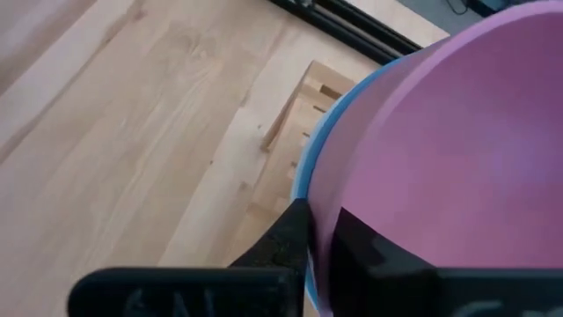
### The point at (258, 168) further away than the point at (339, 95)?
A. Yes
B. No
A.

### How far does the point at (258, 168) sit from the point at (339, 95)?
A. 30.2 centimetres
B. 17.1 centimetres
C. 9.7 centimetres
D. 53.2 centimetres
B.

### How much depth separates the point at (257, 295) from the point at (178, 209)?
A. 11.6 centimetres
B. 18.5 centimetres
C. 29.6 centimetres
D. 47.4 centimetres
C.

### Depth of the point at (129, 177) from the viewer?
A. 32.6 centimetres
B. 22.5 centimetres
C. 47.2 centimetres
A.

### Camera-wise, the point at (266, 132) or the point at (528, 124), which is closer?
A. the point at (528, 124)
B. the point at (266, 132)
A.

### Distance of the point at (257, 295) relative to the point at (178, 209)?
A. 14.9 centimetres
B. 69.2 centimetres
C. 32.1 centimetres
C.

